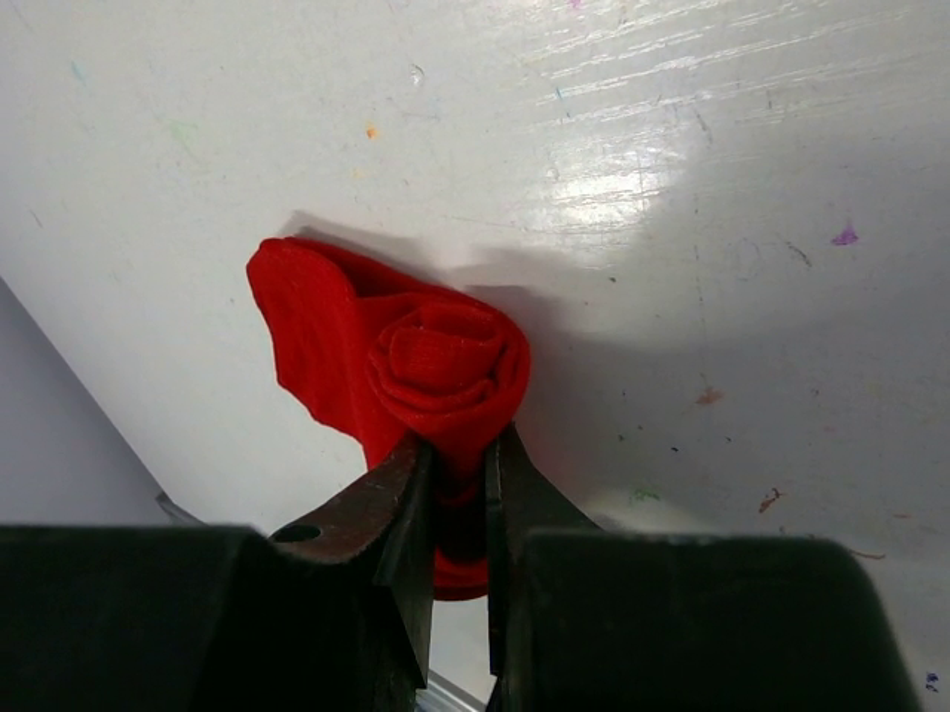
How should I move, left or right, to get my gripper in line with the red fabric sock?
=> left
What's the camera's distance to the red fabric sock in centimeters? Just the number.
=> 13.7
